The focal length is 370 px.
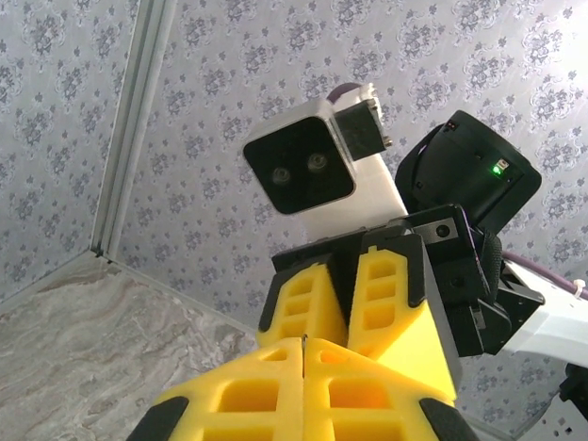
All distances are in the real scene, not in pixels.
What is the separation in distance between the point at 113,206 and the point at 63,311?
0.786 ft

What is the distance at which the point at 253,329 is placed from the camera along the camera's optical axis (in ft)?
2.599

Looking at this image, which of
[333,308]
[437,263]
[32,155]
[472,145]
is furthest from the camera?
[32,155]

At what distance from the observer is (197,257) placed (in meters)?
0.815

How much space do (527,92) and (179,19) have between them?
584 millimetres

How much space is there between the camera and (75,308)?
2.132ft

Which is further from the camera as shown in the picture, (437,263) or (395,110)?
(395,110)

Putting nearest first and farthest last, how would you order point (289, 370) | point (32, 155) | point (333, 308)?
point (289, 370) < point (333, 308) < point (32, 155)

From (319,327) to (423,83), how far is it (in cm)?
56.7

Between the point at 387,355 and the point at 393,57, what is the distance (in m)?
0.585

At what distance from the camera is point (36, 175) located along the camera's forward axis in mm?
566

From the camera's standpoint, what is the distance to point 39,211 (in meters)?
0.610

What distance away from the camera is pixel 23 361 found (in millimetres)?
538

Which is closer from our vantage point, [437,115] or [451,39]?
[451,39]

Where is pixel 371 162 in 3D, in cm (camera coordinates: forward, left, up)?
(16.2, -3.4, 2.5)

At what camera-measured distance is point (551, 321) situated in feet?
0.884

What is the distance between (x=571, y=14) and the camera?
51.9 centimetres

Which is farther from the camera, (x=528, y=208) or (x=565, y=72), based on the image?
(x=528, y=208)

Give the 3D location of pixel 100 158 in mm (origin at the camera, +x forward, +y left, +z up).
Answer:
(705, 369, 118)

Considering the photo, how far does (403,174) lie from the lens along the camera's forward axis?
0.240m

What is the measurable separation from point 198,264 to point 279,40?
0.485 meters

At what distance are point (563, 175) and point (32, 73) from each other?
0.804 m

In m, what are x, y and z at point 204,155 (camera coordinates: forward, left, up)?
(0.721, 0.173, 0.126)
